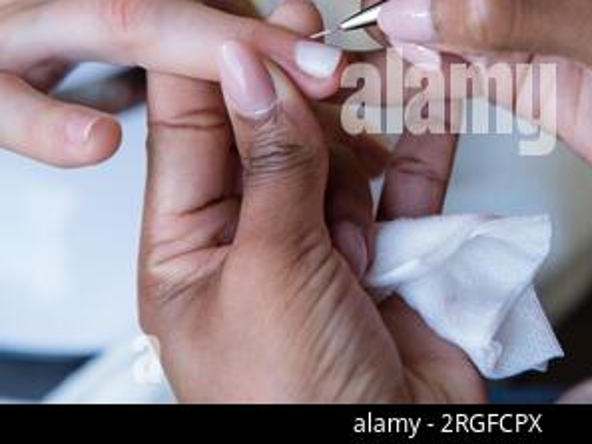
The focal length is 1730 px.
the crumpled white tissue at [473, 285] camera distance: 39.1 cm
